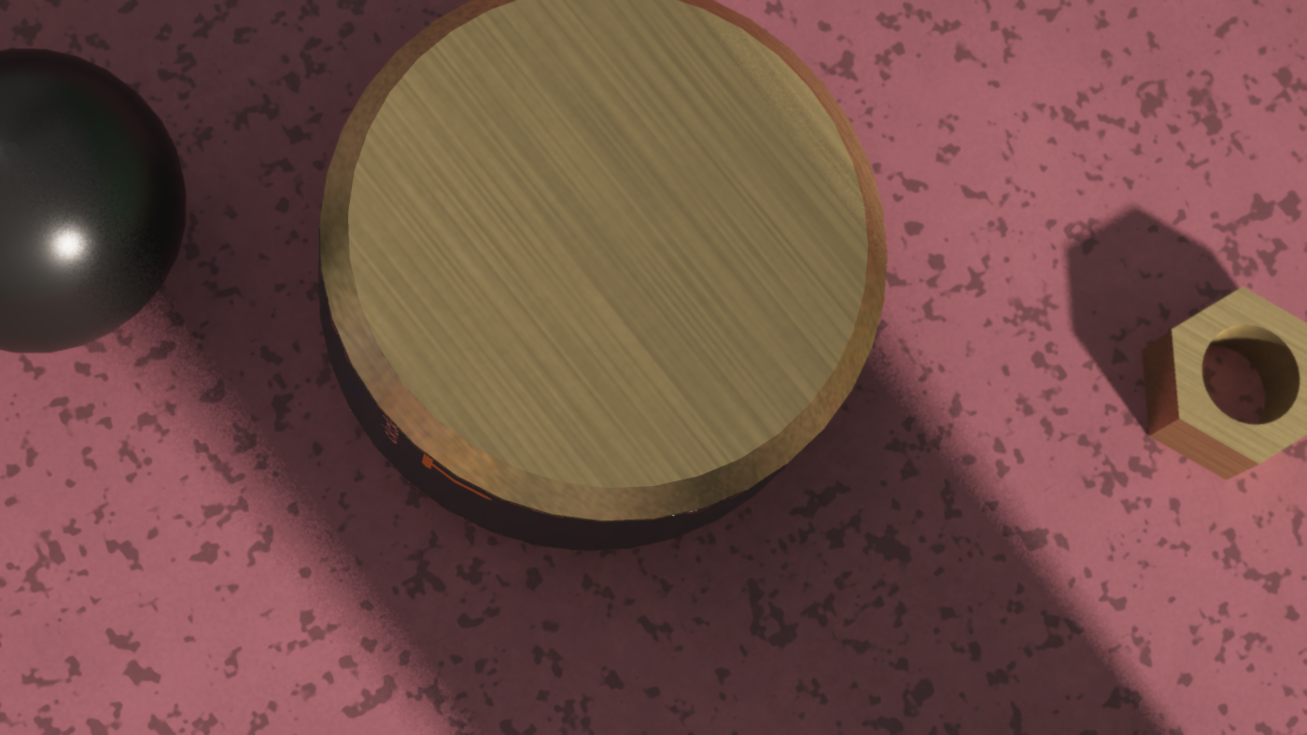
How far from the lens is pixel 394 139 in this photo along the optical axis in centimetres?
32.1

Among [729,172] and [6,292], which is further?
[729,172]

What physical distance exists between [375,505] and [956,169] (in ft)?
0.371

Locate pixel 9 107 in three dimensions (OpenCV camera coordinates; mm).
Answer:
(-89, -36, 304)

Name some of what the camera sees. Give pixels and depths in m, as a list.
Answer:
- nut (1189, 401): 0.353 m

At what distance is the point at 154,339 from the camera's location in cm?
34.4

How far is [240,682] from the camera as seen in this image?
33.3cm

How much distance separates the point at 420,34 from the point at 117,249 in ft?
0.184

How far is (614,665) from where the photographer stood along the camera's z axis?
342 millimetres

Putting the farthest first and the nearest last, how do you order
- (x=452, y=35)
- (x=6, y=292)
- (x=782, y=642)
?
(x=782, y=642) > (x=452, y=35) > (x=6, y=292)

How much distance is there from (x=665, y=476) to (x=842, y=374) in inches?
1.24

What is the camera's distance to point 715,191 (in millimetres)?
327

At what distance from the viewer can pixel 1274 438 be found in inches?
13.92

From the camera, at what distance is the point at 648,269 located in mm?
322

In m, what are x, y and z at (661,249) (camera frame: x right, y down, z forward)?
(0.001, -0.017, 0.323)

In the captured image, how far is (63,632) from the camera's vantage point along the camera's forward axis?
13.03 inches

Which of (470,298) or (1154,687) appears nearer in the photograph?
(470,298)

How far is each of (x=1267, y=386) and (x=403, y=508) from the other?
145mm
